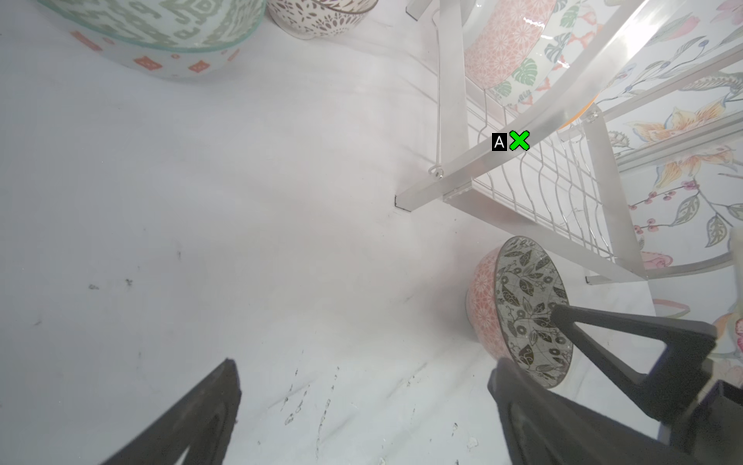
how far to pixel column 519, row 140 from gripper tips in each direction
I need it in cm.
Right by 9.3 cm, up by 6.0 cm, forward by 9.9 cm.
